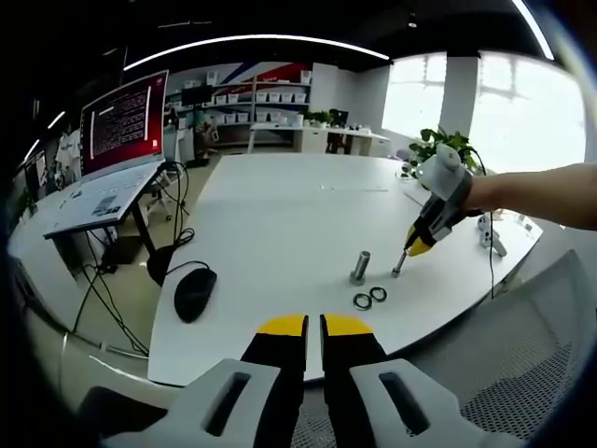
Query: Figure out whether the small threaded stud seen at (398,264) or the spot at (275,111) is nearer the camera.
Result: the small threaded stud seen at (398,264)
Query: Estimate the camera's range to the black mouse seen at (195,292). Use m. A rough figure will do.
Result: 0.3 m
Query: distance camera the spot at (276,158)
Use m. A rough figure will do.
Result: 1.1 m
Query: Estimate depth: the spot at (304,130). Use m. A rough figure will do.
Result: 2.9 m
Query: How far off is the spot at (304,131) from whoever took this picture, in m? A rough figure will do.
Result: 2.9 m
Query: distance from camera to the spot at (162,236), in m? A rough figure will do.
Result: 1.5 m
